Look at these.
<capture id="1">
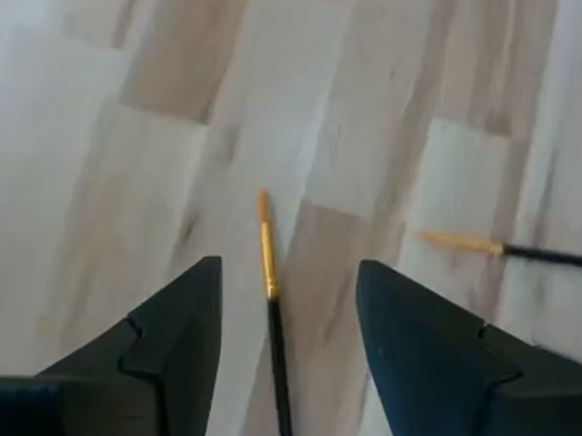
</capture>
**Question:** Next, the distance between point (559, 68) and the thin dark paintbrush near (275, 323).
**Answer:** Approx. 16.5 cm.

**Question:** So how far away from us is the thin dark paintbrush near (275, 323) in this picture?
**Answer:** Approx. 19.0 cm.

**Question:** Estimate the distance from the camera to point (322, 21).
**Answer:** Approx. 20.4 cm.

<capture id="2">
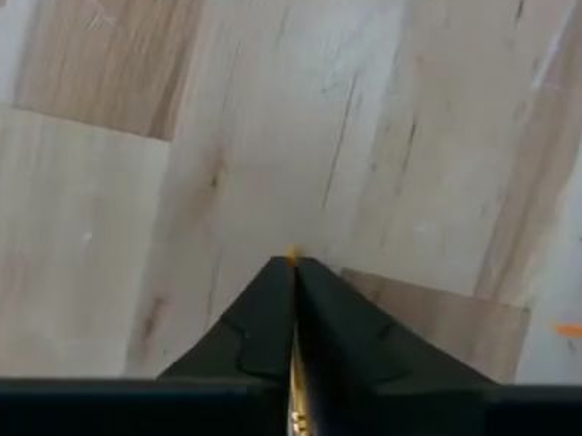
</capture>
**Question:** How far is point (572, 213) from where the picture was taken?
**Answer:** Approx. 9.5 cm.

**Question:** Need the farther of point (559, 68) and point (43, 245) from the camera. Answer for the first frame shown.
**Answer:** Point (559, 68).

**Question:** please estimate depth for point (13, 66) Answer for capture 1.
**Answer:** Approx. 18.4 cm.

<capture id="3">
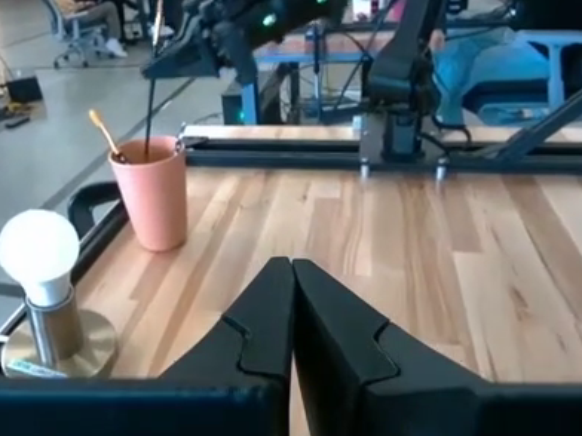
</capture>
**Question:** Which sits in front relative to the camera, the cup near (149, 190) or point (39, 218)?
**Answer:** Point (39, 218).

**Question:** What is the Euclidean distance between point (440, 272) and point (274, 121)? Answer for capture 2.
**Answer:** Approx. 4.4 cm.

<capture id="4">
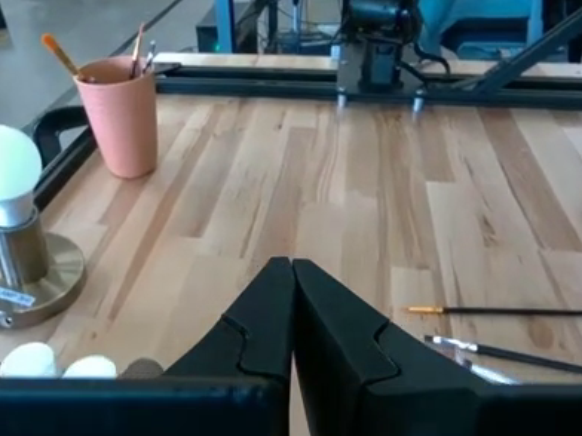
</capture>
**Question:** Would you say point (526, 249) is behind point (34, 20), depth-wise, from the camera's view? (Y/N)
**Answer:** N.

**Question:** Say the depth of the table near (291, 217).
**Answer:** Approx. 49.9 cm.

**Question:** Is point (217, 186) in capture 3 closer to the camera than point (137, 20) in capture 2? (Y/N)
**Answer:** N.

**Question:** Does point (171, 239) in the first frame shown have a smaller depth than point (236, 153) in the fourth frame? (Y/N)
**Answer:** Y.

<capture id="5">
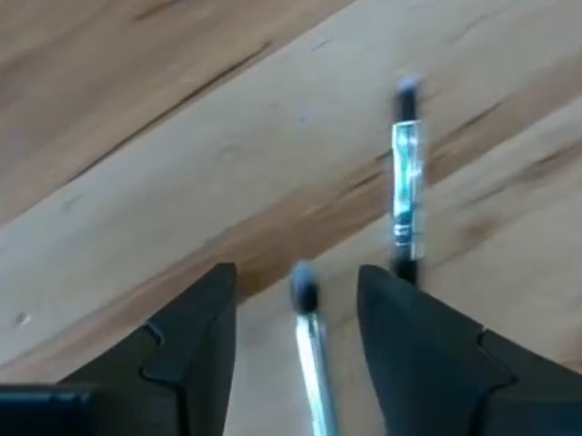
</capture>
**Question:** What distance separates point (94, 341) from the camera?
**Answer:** Approx. 10.7 cm.

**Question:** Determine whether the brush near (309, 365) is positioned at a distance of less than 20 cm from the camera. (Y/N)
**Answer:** Y.

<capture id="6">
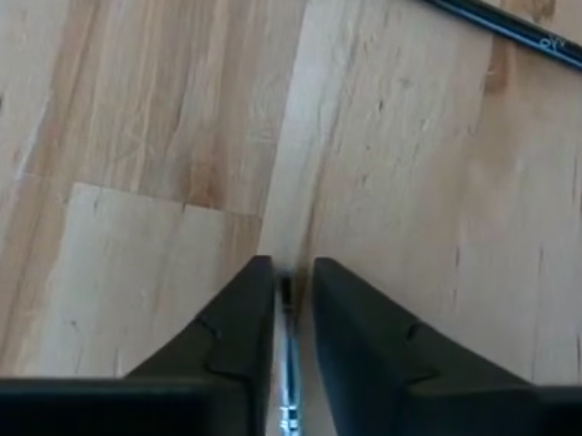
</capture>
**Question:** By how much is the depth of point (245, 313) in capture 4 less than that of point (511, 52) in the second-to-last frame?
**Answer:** 3.2 cm.

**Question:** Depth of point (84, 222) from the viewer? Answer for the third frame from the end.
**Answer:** Approx. 48.6 cm.

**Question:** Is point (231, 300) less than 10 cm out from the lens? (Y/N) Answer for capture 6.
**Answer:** Y.

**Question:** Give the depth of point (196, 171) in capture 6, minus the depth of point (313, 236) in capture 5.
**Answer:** -2.4 cm.

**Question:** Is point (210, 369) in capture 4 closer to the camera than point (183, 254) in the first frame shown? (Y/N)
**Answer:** Y.

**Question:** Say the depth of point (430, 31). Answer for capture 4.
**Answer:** Approx. 189.9 cm.

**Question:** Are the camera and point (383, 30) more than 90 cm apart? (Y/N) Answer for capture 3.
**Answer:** Y.

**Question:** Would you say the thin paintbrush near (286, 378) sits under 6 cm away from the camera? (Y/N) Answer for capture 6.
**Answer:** N.

